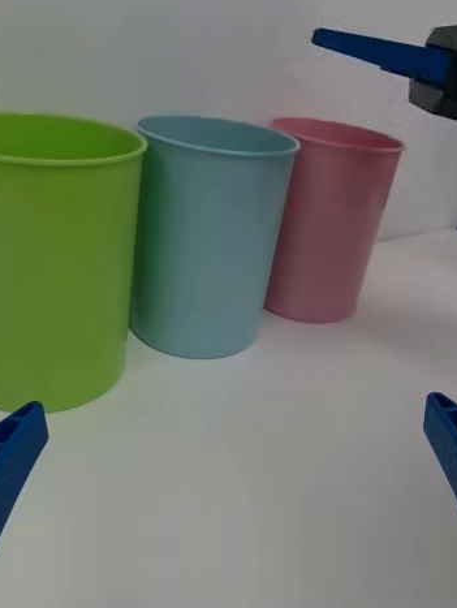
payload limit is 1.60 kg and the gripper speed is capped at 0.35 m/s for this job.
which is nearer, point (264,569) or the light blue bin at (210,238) Point (264,569)
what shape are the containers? they're round and taper slightly toward the bottom.
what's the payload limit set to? 1.60 kg
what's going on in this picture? three plastic bins in green, light blue and pink stand in a row on a white surface, with blue gripper parts at the edges of the view.
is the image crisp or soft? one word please soft
